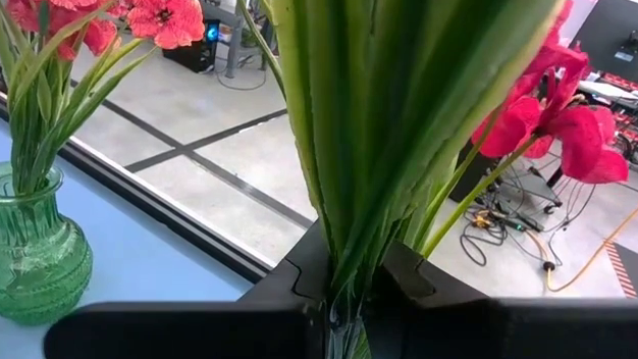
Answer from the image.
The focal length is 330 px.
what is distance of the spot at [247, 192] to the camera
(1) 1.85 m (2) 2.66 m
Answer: 1
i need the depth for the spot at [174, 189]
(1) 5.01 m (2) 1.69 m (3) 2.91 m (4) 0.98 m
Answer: 2
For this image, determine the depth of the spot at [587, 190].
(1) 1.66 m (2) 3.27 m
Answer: 2
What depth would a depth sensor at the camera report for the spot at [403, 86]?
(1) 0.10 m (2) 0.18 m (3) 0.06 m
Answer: 3
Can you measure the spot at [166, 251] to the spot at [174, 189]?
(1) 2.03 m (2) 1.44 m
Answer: 2
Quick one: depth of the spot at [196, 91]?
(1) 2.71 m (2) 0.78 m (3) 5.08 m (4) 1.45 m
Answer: 1
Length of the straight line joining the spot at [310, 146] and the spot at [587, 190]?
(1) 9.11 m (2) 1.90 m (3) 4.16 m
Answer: 3
